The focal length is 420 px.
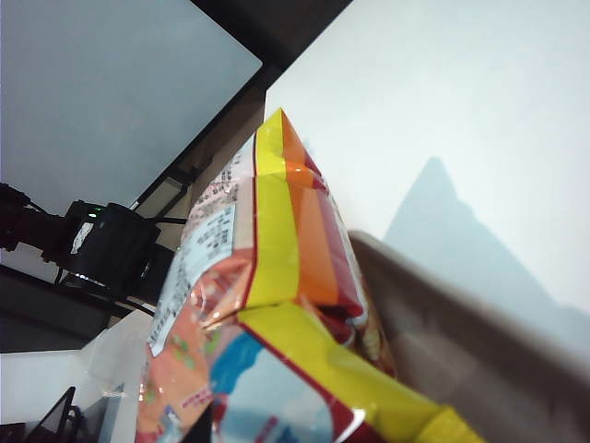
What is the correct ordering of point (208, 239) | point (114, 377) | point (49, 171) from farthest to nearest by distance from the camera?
point (49, 171) → point (114, 377) → point (208, 239)

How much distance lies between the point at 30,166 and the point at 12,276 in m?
0.30

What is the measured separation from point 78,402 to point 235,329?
56.8 centimetres

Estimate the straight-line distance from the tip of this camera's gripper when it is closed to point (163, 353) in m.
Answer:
0.04

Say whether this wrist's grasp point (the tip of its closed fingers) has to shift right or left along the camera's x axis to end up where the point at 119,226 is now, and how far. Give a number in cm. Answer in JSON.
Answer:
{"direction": "left", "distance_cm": 15.5}

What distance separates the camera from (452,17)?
1.068ft

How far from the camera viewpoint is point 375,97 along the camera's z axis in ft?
1.18

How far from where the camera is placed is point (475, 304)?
201 millimetres

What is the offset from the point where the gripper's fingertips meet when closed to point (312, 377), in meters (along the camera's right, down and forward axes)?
(0.011, -0.010, -0.022)

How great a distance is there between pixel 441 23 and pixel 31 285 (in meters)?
1.21

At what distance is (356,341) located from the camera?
0.10 metres

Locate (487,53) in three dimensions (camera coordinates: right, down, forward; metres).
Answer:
(0.123, -0.109, 0.277)

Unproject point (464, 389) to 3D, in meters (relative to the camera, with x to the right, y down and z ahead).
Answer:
(0.072, 0.074, 0.186)

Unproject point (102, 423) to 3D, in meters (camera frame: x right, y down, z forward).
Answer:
(-0.213, 0.219, 0.454)

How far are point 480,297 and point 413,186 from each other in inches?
3.68

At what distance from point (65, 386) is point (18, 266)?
0.66m

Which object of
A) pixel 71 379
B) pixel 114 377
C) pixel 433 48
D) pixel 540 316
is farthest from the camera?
pixel 71 379

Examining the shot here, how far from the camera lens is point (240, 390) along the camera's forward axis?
7.8 cm

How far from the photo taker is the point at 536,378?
166 millimetres

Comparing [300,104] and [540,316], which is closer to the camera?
[540,316]

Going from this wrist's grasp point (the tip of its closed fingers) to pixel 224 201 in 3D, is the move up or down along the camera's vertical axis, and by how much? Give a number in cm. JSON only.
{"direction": "up", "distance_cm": 4.3}

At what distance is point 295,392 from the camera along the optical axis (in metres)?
0.07

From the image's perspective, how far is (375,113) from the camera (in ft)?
1.14

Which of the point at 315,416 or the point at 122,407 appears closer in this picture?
the point at 315,416

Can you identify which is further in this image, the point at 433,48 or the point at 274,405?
the point at 433,48

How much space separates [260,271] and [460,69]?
0.818 feet

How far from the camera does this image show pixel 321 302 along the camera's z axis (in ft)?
0.33
